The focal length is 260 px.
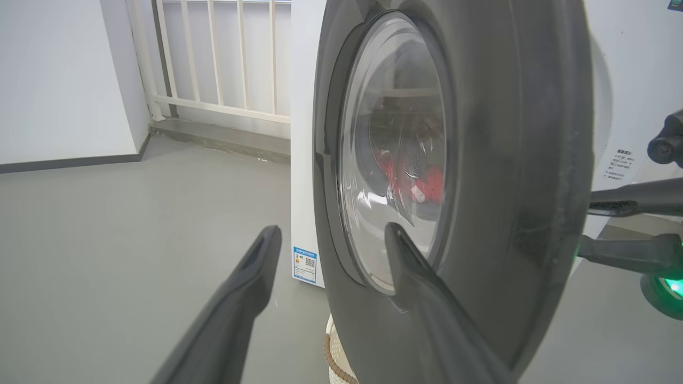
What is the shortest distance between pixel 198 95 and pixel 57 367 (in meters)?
1.307

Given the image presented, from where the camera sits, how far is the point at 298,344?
0.607 meters

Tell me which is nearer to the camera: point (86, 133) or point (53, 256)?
point (53, 256)

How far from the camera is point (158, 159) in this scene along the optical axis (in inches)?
55.32

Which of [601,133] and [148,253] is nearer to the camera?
[601,133]

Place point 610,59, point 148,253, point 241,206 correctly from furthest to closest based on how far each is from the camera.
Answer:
1. point 241,206
2. point 148,253
3. point 610,59

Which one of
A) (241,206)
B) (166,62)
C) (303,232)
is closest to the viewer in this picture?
(303,232)

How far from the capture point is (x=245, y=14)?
3.790 feet

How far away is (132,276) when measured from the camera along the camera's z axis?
71.9 centimetres

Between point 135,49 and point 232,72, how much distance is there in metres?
0.531

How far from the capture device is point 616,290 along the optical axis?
0.840m

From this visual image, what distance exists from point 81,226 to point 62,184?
44.5cm

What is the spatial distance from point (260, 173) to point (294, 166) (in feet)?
2.781

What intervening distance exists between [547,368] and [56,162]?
6.911 feet

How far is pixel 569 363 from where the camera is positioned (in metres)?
0.608

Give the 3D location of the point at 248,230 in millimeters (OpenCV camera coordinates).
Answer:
(-338, 86, 940)

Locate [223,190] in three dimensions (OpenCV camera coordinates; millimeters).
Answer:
(-538, -75, 1175)

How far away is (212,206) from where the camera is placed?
3.473 feet

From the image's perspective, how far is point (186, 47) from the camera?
1.275m

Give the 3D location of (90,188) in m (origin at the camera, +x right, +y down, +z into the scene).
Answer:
(-1.120, -0.087, 1.111)

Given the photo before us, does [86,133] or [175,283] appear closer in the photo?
[175,283]

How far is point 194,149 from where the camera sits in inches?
62.24

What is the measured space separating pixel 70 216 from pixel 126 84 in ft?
2.286
